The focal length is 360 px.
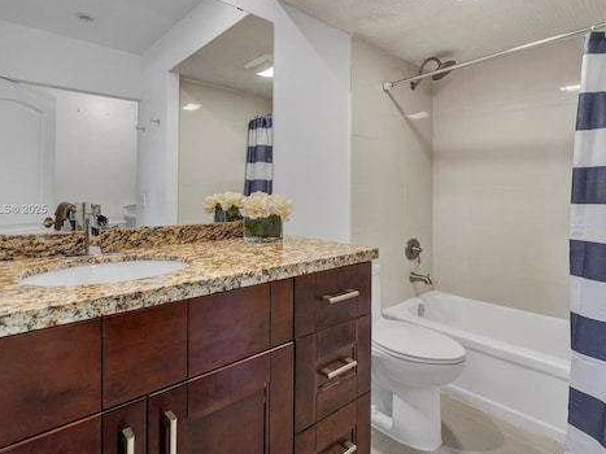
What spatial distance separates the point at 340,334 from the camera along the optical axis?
1.12 meters

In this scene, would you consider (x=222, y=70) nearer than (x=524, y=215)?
Yes

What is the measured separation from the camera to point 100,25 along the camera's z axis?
121 centimetres

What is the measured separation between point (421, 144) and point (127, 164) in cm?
211

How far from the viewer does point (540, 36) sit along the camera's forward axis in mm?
2188

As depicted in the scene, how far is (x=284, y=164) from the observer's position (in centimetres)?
179

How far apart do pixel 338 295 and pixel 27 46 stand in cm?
123

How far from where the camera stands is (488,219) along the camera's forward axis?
2575mm

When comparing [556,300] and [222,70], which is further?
[556,300]

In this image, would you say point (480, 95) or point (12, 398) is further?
point (480, 95)

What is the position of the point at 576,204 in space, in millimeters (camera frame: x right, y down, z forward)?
(1160, -100, 1537)

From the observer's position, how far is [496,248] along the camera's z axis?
2.55 m

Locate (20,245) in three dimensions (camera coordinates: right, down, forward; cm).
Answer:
(-84, 5, 105)

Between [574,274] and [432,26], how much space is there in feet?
4.95

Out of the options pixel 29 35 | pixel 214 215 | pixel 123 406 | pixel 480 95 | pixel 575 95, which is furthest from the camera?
pixel 480 95

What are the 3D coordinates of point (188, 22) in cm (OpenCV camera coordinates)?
(-47, -83, 141)

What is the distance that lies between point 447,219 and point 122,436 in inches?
103

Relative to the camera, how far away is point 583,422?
1.54 meters

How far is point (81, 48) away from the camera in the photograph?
1175 millimetres

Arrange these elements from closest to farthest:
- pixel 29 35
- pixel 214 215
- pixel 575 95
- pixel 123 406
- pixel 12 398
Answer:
pixel 12 398
pixel 123 406
pixel 29 35
pixel 214 215
pixel 575 95

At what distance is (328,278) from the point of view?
108cm

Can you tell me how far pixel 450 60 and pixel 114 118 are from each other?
2294 millimetres

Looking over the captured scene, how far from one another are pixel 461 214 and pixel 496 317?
75 centimetres
